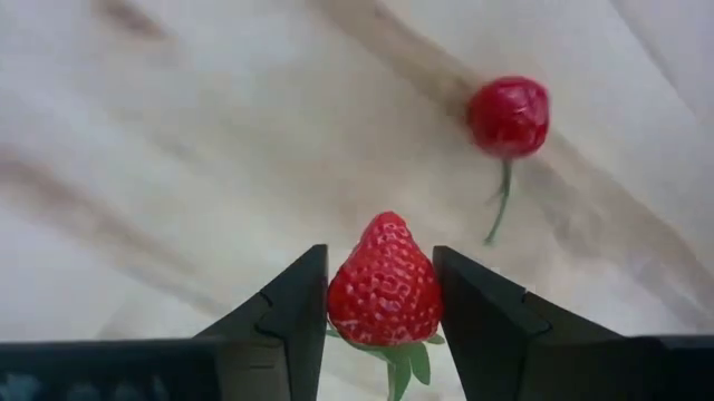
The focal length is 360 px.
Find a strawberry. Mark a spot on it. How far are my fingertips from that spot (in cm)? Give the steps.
Where the fingertips would meet: at (391, 262), depth ~ 10.9 cm
Strawberry: at (383, 283), depth ~ 8.9 cm
Ahead = object depth - fingertip depth = 8.9 - 10.9 = -2.0 cm
Right of the fingertips ~ -0.4 cm
Down from the fingertips ~ 0.2 cm
Distance = sqrt(ahead**2 + right**2 + down**2) = sqrt((-2.0)**2 + (-0.4)**2 + 0.2**2) = 2.0 cm
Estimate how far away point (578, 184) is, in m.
0.14
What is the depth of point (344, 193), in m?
0.13
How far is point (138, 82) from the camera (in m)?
0.11
